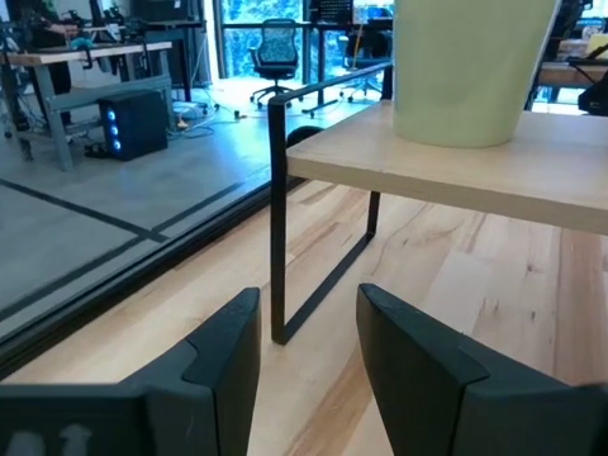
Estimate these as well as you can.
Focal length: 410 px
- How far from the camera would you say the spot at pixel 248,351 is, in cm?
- Approximately 8 centimeters
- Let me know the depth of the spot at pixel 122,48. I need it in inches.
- Approximately 120 inches
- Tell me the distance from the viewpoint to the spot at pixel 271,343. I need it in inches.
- Approximately 12 inches
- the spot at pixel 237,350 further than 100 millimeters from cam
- No
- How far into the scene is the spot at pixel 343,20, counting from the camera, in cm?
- Approximately 377 centimeters
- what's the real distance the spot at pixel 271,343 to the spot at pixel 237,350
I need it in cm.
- Approximately 25 centimeters
